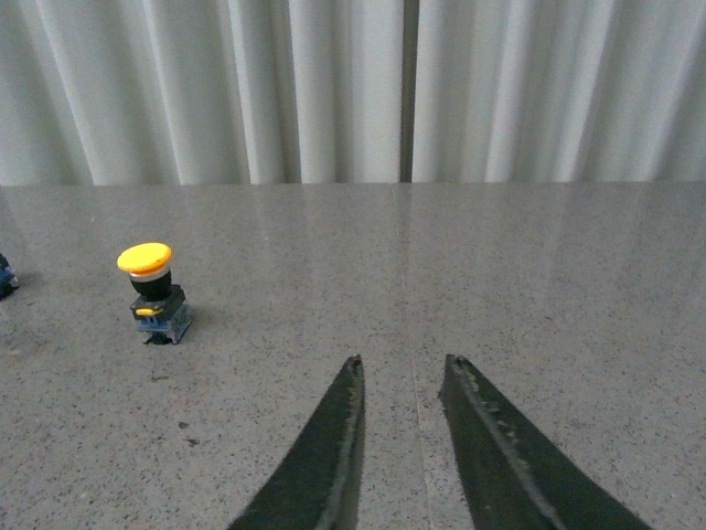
Compute the depth of the spot at pixel <472, 24> in camera coordinates. Roughly is fine.
61 centimetres

Compute the depth of the yellow button seen at <152, 289> in camera coordinates. Roughly is fine.
33 centimetres

Compute the depth of the spot at pixel <413, 379> in camera coordinates. Roughly is fine.
32 centimetres

Compute the depth of the spot at pixel <312, 28> in camera coordinates. Roughly is fine.
60 centimetres

Compute the depth of the spot at pixel <173, 234> in camera coordinates. Roughly is fine.
54 centimetres

Compute the depth of the spot at pixel <132, 216> in camera coordinates. Roughly is fine.
59 centimetres

What's the distance to the spot at pixel <311, 170> from the camera position? Roughly is fine.
71 centimetres

